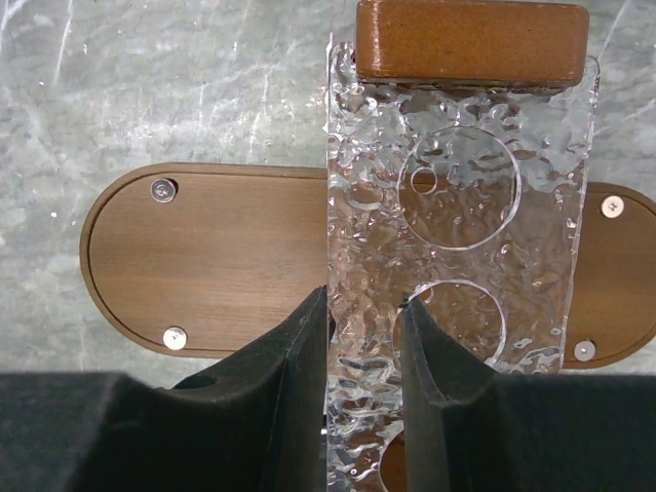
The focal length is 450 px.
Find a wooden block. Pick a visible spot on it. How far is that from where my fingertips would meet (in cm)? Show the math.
Where the fingertips would meet: pixel (365, 299), depth ≈ 14.9 cm
Wooden block: pixel (471, 41), depth ≈ 10.8 cm
Forward = object depth - fingertip depth = 10.8 - 14.9 = -4.1 cm
Right of the fingertips ≈ 2.7 cm
Down from the fingertips ≈ -6.8 cm
Distance = √(forward² + right² + down²) = √((-4.1)² + 2.7² + (-6.8)²) = 8.4 cm
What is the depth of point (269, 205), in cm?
21.9
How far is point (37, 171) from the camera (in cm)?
23.7
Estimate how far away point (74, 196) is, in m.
0.241
